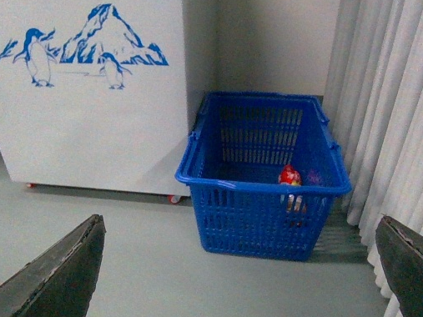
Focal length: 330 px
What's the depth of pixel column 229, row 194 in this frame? That's 68.4cm.
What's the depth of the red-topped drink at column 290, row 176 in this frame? That's 91.1cm.
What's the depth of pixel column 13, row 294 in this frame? That's 6.8cm.
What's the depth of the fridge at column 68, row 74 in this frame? That's 73.6cm.
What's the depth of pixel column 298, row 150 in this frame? That's 98.2cm.
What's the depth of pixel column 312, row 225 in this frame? That's 70.8cm.
